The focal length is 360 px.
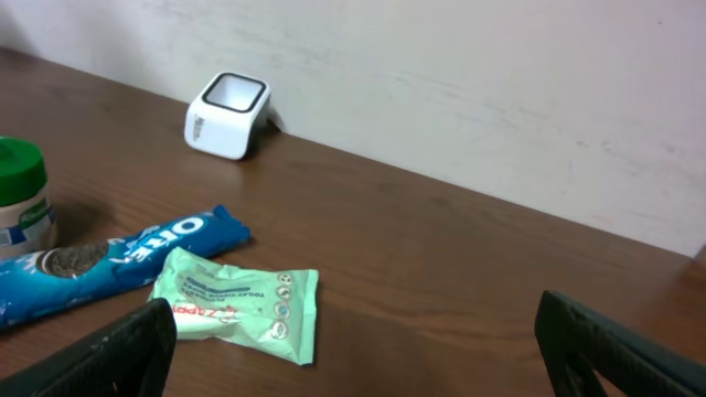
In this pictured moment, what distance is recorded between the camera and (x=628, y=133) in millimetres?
534

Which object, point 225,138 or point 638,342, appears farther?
point 225,138

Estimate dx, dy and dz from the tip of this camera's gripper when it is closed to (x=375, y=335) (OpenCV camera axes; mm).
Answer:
(22, 84, 211)

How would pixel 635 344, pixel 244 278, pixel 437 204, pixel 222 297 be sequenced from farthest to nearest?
pixel 437 204, pixel 244 278, pixel 222 297, pixel 635 344

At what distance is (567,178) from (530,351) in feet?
1.167

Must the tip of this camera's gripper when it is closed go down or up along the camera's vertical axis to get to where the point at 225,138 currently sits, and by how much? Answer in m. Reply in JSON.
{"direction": "up", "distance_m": 0.114}

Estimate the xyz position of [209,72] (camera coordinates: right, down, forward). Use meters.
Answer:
(-0.237, -0.210, 0.600)

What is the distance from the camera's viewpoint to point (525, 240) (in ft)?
1.678

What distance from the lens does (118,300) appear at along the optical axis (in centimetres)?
27.2

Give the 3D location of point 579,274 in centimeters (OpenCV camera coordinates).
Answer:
(30.6, 10.3, 47.3)

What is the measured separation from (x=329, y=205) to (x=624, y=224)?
0.512 m

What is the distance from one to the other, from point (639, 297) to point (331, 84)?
1.715 feet

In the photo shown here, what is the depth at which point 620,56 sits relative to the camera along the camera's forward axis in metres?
0.491

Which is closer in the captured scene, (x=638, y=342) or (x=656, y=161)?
(x=638, y=342)

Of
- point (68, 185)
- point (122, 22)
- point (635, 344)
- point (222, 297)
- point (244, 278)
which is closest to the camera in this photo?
point (635, 344)

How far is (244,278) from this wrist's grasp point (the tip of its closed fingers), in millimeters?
212

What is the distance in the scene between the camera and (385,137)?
60.0cm

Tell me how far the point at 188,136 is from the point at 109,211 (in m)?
0.166

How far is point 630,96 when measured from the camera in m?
0.511

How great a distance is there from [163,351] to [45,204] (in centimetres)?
26.5

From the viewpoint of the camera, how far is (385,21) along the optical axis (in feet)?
1.701

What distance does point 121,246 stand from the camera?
28.4 centimetres

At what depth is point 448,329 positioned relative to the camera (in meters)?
0.333

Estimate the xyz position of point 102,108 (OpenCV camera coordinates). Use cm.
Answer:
(-37.2, -13.3, 53.2)

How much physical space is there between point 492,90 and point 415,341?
398mm

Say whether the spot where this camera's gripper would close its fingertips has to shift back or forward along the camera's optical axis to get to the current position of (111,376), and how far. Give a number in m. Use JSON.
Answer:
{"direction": "back", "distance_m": 0.025}

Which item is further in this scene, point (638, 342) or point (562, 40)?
point (562, 40)
